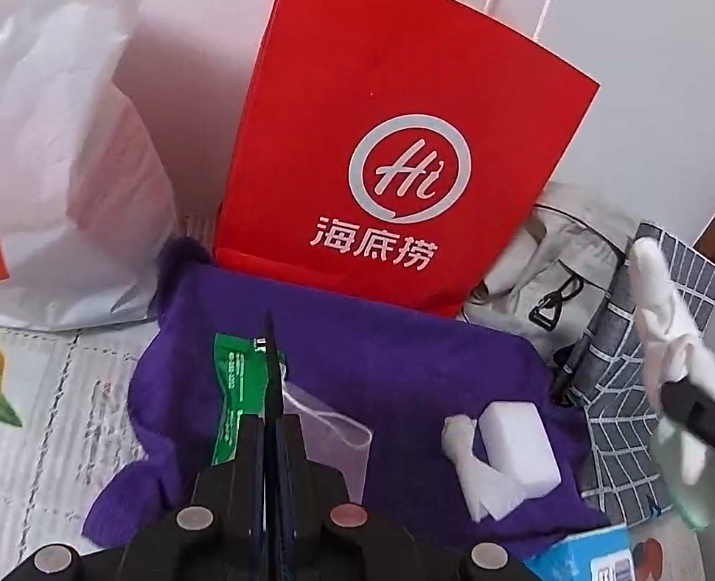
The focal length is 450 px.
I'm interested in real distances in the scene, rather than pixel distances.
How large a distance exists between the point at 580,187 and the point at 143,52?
0.471 m

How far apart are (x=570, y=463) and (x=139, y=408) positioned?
0.343 metres

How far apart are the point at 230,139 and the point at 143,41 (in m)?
0.117

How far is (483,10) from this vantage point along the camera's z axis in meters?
0.327

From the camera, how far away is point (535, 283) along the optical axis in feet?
1.375

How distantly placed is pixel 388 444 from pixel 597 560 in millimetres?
191

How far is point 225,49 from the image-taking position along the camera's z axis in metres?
0.314

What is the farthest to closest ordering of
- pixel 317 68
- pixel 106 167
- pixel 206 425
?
pixel 206 425 > pixel 317 68 > pixel 106 167

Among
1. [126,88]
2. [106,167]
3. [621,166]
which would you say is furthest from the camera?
[621,166]

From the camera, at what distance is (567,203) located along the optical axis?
1.210 feet

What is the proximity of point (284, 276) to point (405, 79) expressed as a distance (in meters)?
0.174

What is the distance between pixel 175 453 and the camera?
0.703 ft

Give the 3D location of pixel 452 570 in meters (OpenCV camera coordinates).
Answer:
(0.019, 0.047, 0.067)

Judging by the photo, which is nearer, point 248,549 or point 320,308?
point 248,549

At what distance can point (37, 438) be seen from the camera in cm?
21.5

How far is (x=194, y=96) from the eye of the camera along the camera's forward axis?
1.104ft

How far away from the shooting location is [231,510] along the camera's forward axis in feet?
0.237

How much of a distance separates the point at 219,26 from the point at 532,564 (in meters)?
0.477

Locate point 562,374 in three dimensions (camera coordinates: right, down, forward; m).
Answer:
(0.214, 0.081, 0.428)

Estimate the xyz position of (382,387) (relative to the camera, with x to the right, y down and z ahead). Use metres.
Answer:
(0.021, 0.076, 0.354)

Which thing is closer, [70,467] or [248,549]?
[248,549]

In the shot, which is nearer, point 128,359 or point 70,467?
point 70,467

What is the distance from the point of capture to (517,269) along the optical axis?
0.412 m
